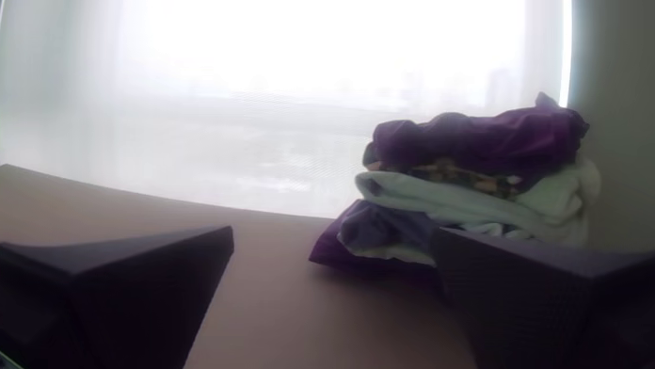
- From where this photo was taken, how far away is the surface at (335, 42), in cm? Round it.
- 65 cm.
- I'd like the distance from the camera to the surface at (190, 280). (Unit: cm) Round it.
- 8 cm.
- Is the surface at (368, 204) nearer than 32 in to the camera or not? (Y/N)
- Y.
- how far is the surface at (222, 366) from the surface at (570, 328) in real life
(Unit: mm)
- 273 mm.
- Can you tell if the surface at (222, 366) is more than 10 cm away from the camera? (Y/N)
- Y.
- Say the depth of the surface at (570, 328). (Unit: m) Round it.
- 0.04 m.
